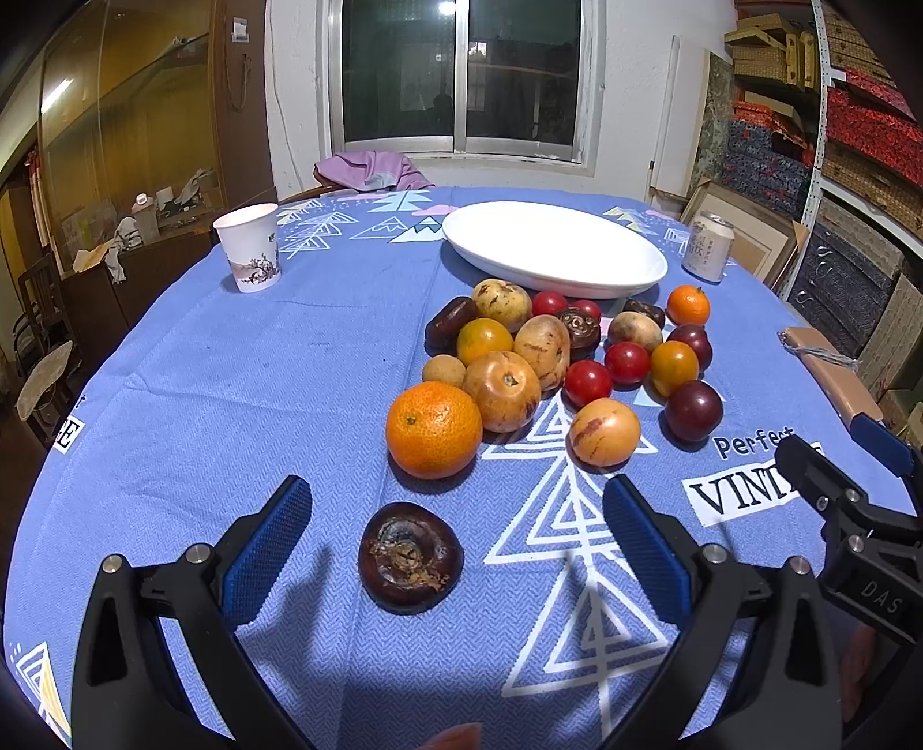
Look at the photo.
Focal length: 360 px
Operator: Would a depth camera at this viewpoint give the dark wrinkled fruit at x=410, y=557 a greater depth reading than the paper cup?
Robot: no
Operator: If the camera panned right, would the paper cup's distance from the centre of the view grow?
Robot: yes
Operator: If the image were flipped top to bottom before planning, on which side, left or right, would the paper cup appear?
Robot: left
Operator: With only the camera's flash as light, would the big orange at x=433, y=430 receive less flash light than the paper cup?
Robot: no
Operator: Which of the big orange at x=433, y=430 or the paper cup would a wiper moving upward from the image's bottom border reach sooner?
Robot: the big orange
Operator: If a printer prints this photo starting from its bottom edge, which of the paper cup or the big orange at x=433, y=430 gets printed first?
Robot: the big orange
